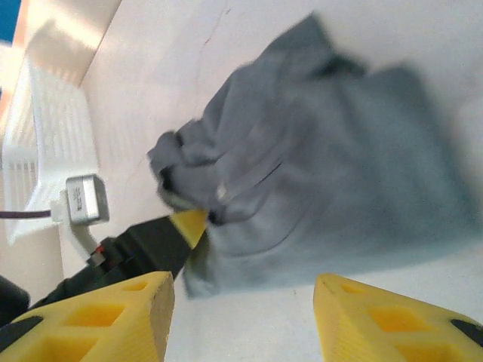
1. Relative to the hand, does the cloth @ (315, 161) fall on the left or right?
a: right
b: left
a
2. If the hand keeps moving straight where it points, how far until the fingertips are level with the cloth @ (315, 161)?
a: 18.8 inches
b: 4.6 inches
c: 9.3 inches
b
